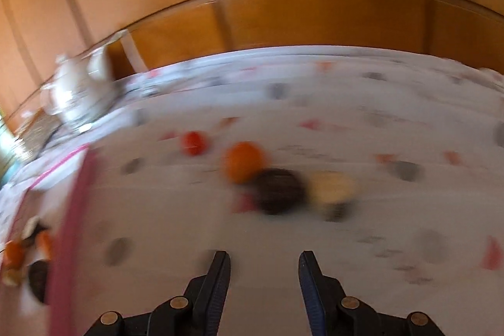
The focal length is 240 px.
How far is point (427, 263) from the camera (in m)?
0.139
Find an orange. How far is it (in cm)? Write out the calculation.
Location: (244, 160)
Endpoints: (225, 175), (260, 147)
Span in the image = √((260 − 225)² + (175 − 147)²) = 45 px
True span ≈ 3.9 cm
Distance = focal length × true span / span in the image = 240 × 3.9 / 45 = 20.8 cm
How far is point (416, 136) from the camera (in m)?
0.223
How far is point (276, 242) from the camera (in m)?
0.175
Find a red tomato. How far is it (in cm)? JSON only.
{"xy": [194, 143], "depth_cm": 24.7}
